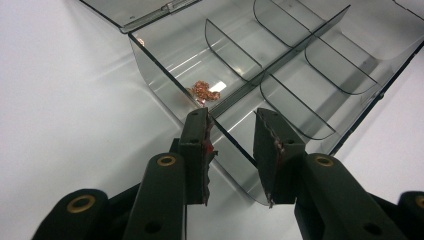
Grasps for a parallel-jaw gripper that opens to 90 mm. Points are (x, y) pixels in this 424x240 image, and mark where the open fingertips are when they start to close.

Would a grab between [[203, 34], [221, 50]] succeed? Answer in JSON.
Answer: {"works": false, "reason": "finger_hits_object"}

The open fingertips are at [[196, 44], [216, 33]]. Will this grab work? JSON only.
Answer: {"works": true}

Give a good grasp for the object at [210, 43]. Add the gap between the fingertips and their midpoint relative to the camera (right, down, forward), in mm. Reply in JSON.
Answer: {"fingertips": [[199, 20], [236, 74]], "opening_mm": 61, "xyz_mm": [4, -60, 176]}

